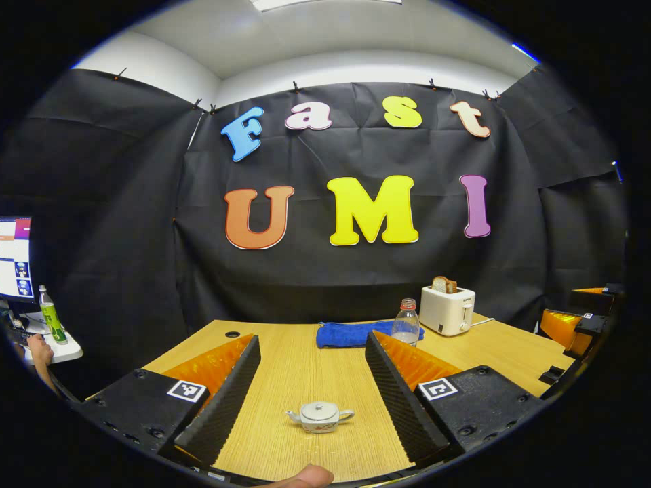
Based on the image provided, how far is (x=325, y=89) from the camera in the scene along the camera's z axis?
0.934 metres

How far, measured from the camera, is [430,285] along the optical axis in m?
0.753

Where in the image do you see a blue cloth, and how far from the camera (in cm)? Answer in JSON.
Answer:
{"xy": [352, 334], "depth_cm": 61.6}

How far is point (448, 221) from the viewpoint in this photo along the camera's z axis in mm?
745

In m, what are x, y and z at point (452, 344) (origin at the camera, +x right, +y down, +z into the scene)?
(0.375, 0.328, 0.489)

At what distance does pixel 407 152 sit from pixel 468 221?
0.419 metres

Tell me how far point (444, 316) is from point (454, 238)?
0.362 meters

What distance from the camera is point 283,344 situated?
1.920 feet

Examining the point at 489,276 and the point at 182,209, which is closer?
the point at 489,276

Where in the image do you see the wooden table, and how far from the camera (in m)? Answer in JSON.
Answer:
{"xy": [289, 379], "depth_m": 0.394}

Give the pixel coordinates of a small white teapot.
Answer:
(319, 415)

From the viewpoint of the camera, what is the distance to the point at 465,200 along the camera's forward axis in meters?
0.741

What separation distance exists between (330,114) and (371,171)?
1.418ft

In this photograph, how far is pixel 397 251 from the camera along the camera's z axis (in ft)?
2.483

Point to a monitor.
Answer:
[9, 257]

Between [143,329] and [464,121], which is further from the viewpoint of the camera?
[464,121]

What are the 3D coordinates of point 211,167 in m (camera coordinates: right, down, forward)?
(-0.543, -0.427, 0.886)

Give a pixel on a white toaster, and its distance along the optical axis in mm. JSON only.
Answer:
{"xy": [447, 309], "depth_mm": 542}

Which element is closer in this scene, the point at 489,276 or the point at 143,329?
the point at 143,329

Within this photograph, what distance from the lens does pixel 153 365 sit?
1.051ft

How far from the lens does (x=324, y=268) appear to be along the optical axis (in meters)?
0.775

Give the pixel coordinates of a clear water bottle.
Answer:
(406,323)

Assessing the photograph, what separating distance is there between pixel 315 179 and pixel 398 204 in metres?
0.342
